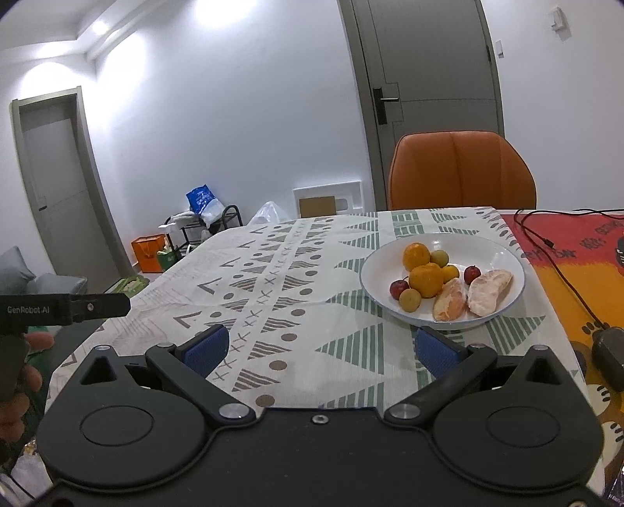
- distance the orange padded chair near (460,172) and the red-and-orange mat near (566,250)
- 0.513 m
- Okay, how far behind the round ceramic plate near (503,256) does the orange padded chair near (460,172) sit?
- 0.482 m
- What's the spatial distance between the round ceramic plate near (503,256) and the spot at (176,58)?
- 2.436 m
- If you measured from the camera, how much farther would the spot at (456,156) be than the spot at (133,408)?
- 0.764 m
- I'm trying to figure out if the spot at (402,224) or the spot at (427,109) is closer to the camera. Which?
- the spot at (402,224)
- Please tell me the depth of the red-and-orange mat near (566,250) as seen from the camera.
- 0.374 m
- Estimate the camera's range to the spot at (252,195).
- 2.071 m
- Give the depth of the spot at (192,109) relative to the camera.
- 1.834 m
